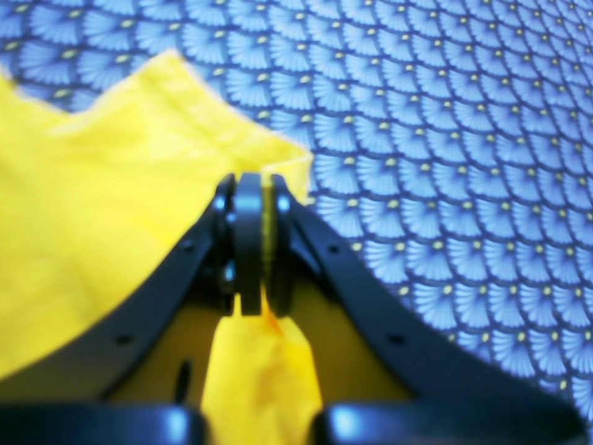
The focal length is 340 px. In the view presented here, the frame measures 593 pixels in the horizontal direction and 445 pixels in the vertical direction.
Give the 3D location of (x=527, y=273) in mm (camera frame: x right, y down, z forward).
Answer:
(154, 34, 243)

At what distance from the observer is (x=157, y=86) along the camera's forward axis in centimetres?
19.2

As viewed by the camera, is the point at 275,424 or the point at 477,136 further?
the point at 477,136

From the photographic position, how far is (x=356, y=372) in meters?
0.07

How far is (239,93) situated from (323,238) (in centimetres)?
15.2

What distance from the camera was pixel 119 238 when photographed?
0.17 meters

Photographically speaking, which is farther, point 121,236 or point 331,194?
point 331,194

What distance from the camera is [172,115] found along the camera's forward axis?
190 mm

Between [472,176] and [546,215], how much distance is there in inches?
2.50

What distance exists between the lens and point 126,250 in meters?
0.17

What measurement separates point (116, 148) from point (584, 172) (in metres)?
0.34

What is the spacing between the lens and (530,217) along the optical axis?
255mm

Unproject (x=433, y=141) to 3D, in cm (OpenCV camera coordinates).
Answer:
(9.5, -5.6, 24.7)

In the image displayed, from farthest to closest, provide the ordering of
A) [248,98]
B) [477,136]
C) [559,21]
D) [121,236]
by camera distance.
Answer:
1. [559,21]
2. [477,136]
3. [248,98]
4. [121,236]

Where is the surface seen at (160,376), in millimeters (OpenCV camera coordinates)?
(-25, 28, 59)

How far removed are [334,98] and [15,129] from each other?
186 mm

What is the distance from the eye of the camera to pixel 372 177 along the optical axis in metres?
0.22

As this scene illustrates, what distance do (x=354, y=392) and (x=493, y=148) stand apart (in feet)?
0.82

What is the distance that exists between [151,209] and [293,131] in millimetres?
98

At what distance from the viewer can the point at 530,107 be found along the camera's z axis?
28.7 cm

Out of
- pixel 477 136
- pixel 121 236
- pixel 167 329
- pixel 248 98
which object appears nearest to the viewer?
pixel 167 329

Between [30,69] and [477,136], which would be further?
[477,136]

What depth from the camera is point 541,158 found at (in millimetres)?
276
